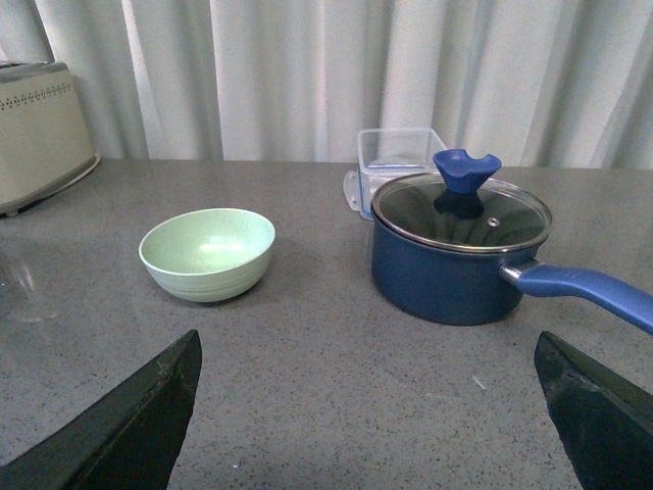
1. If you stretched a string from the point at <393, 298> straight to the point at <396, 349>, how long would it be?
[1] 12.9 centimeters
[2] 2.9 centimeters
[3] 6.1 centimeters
[3] 6.1 centimeters
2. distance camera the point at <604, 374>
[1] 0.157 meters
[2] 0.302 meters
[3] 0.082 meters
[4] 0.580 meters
[3] 0.082 meters
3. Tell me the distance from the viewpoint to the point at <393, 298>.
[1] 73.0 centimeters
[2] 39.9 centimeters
[2] 39.9 centimeters
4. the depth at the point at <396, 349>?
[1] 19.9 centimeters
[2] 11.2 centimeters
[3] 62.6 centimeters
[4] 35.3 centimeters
[4] 35.3 centimeters
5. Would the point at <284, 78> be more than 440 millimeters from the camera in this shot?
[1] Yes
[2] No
[1] Yes
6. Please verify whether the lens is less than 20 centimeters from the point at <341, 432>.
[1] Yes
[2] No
[2] No
